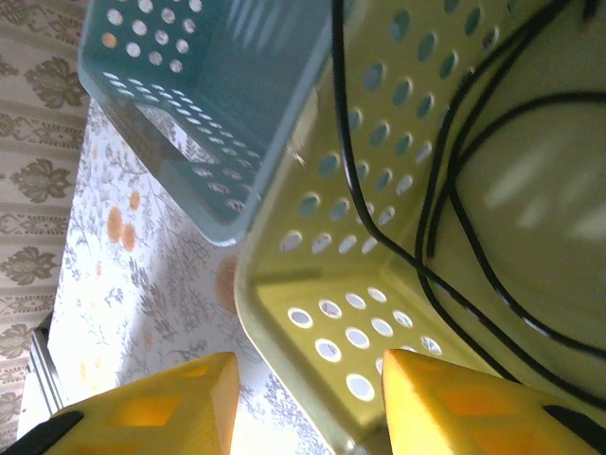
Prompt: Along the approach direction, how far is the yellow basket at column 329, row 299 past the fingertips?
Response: 4.5 centimeters ahead.

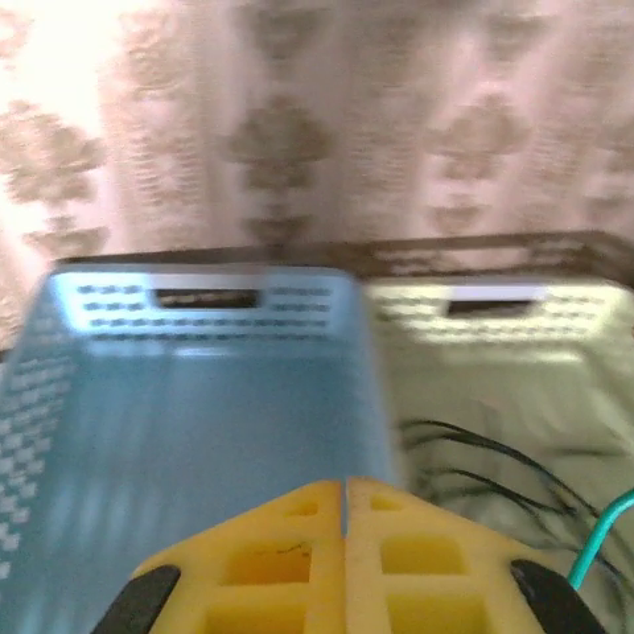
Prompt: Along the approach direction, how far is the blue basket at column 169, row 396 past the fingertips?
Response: 24.2 centimeters ahead.

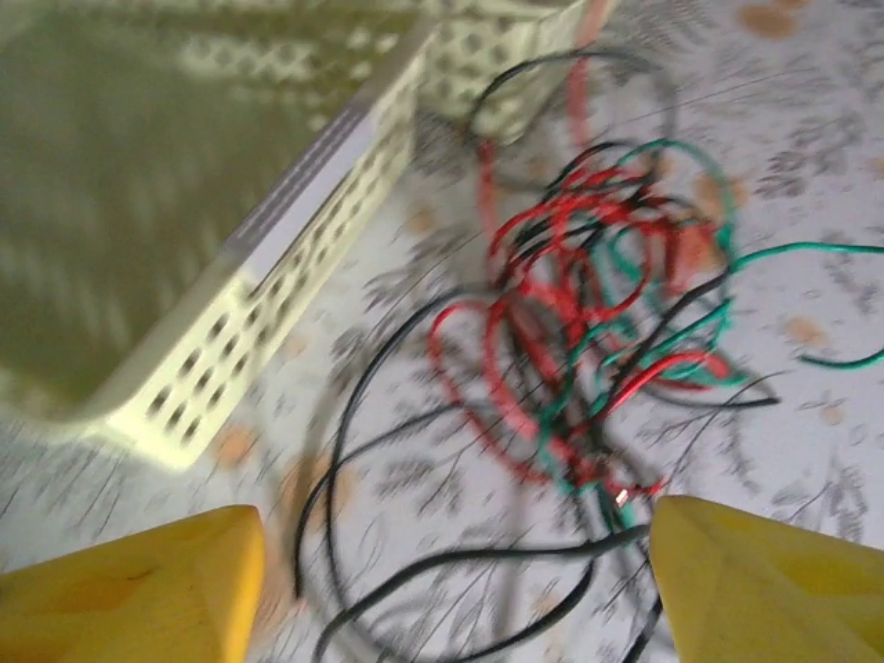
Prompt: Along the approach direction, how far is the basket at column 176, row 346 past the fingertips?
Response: 6.0 centimeters ahead.

